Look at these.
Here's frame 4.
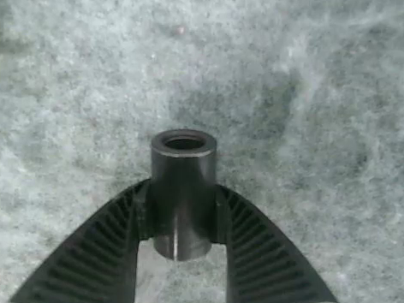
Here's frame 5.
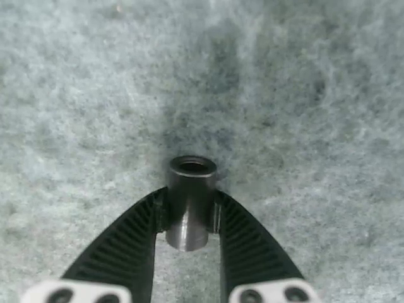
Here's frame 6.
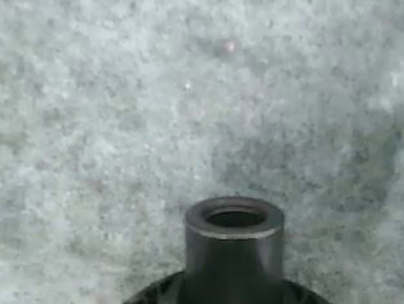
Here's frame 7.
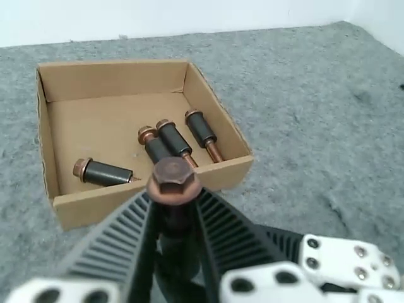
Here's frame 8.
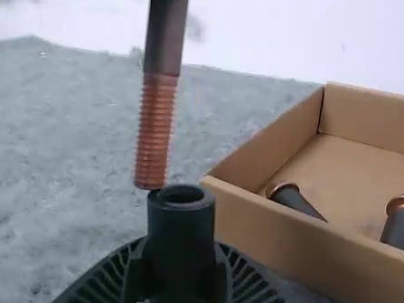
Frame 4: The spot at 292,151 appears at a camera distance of 13.2 cm.
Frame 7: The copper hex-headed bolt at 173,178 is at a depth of 10.3 cm.
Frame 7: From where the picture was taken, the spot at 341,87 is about 44.3 cm away.
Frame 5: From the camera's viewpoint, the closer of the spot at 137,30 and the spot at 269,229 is the spot at 137,30.
